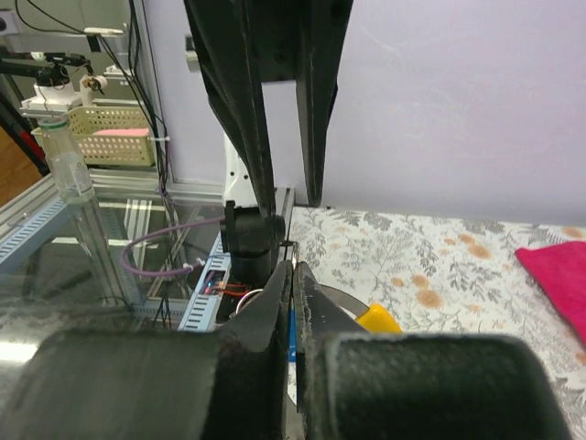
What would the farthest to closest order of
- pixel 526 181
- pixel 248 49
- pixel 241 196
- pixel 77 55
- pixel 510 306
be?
pixel 77 55, pixel 526 181, pixel 510 306, pixel 241 196, pixel 248 49

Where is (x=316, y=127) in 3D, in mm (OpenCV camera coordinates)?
(9, -41, 153)

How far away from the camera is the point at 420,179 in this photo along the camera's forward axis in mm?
788

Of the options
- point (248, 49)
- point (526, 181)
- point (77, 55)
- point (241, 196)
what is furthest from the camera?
point (77, 55)

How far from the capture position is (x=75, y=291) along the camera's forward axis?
1.795 ft

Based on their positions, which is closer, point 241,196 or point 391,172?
point 241,196

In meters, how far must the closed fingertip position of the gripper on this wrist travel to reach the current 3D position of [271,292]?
0.04

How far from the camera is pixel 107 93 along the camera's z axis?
121.8 centimetres

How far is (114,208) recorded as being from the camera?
29.32 inches

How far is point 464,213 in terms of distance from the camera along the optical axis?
82.7 cm

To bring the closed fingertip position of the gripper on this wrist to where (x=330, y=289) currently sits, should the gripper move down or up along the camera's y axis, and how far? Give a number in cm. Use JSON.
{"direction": "down", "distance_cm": 8.5}

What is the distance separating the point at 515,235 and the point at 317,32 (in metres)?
0.73

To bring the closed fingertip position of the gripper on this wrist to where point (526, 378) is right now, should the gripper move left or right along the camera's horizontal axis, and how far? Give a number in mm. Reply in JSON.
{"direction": "right", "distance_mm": 21}

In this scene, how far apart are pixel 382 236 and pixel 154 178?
21.32 inches

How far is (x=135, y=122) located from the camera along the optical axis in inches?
41.49

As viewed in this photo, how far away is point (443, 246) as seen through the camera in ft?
2.22

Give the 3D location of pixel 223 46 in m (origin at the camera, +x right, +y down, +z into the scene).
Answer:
(-0.027, -0.067, 0.135)

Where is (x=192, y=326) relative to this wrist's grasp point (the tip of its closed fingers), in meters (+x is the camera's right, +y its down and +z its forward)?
(-0.143, 0.124, 0.348)

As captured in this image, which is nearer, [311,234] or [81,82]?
[311,234]

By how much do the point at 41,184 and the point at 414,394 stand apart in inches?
38.51

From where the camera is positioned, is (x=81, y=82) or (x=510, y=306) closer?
(x=510, y=306)

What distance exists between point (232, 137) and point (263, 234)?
0.31 metres

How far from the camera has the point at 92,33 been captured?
25.27 inches

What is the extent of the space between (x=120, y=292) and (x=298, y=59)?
50.3 centimetres

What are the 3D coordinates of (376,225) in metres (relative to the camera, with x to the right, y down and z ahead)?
(0.163, 0.002, 0.726)

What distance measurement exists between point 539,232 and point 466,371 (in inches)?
33.33

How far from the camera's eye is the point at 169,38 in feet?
2.16
